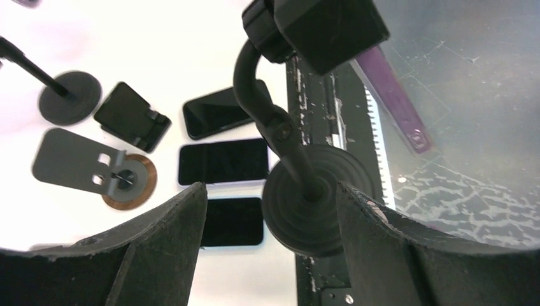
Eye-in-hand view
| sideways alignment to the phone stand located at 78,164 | 248mm left |
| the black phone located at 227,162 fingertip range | 292mm |
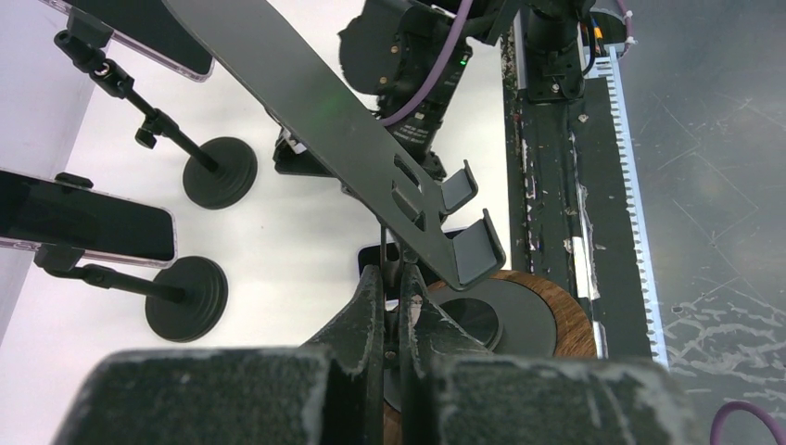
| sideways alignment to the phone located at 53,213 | 290mm left |
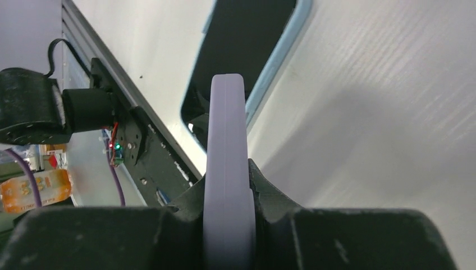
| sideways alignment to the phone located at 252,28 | 12mm right |
